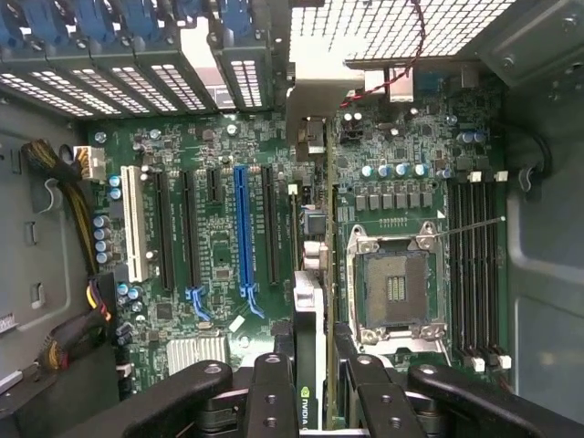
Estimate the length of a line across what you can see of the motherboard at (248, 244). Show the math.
True size: about 31.5 cm
Opposite edges: (98, 253), (504, 231)
Apparent size = sqrt((504 - 98)^2 + (253 - 231)^2) = 407 px
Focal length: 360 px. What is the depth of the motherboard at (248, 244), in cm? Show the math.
Depth = focal length * true size / apparent size = 360 * 31.5 / 407 = 27.9 cm
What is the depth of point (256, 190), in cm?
27.5
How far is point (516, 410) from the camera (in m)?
0.081
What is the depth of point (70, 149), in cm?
26.2
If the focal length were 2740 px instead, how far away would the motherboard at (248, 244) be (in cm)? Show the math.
Depth = focal length * true size / apparent size = 2740 * 31.5 / 407 = 212.1 cm
